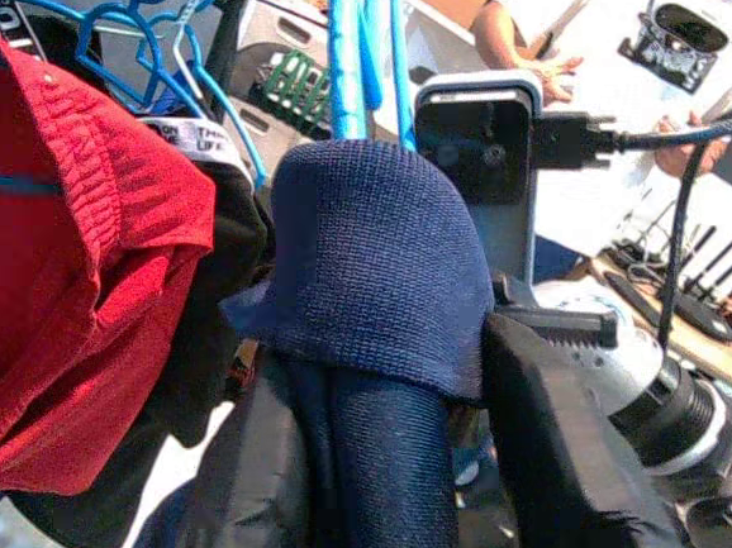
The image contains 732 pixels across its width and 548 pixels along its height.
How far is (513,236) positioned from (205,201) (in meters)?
0.233

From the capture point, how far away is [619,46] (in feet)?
3.065

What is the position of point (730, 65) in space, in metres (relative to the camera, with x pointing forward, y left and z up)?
(0.906, -0.643, 0.369)

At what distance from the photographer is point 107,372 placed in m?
0.372

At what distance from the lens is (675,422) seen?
0.820ft

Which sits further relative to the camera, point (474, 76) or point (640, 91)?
point (640, 91)

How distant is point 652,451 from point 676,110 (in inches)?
34.18

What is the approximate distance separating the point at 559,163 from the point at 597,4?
92.8cm

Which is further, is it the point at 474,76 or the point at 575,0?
the point at 575,0

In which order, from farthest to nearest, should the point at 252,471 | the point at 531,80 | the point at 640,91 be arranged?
the point at 640,91
the point at 531,80
the point at 252,471

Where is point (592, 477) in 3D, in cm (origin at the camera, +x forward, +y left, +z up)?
(6.5, -2.8, -2.5)

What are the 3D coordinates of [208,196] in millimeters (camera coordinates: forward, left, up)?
(368, 114, 56)

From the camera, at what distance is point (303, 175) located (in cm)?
8.9

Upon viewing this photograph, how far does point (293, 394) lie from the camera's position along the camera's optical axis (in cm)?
7.7

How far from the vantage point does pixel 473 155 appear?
207 millimetres

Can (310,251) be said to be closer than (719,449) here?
Yes

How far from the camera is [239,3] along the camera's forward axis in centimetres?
53.4

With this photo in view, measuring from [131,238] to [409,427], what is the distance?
0.989 ft

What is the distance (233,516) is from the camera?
0.202ft

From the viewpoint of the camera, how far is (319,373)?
0.261ft

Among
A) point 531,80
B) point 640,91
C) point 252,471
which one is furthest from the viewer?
point 640,91

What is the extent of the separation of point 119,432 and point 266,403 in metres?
0.459

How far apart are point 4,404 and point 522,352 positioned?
361 mm
